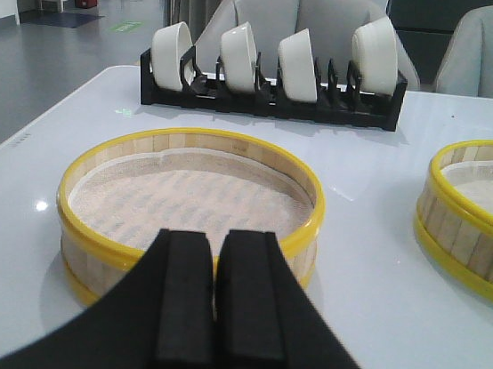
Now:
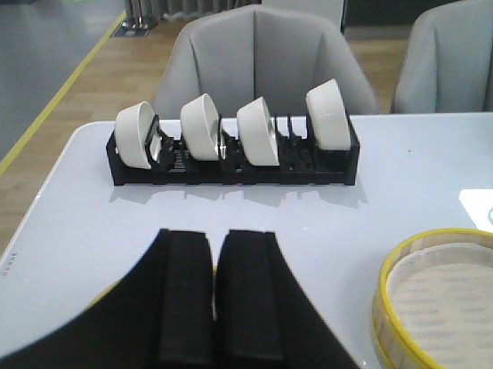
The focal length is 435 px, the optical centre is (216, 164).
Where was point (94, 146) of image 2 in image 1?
[125, 79]
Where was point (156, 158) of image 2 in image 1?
[189, 83]
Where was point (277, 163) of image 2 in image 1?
[315, 97]
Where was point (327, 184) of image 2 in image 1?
[365, 127]
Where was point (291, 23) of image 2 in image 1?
[337, 0]
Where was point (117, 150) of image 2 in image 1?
[150, 66]
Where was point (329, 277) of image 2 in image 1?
[366, 190]
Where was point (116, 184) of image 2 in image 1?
[143, 103]
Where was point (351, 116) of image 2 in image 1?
hidden
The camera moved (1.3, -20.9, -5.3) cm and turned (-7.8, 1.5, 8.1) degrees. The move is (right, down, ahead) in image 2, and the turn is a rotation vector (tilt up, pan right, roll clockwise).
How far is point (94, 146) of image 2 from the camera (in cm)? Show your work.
Same point in image 1: (125, 79)
Lens distortion: small
With the camera's turn undone = (125, 79) rotated by (7.8, -1.5, -8.1) degrees = (94, 30)
Shift in y = 30 − 146 = -116 px
Pixels from centre = 30 − 164 = -134 px
Depth = (focal length × move down − pixels from centre × move ahead) / shift = (435 × (-20.9) − (-134) × (-5.3)) / (-116) = (-9091.5 − 710.2) / (-116) = -9801.7 / (-116) = 84.5 cm
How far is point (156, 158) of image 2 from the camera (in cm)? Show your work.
Same point in image 1: (189, 83)
Lens distortion: small
With the camera's turn undone = (189, 83) rotated by (7.8, -1.5, -8.1) degrees = (161, 25)
Shift in y = 25 − 158 = -133 px
Pixels from centre = 25 − 164 = -139 px
Depth = (focal length × move down − pixels from centre × move ahead) / shift = (435 × (-20.9) − (-139) × (-5.3)) / (-133) = (-9091.5 − 736.7) / (-133) = -9828.2 / (-133) = 73.9 cm
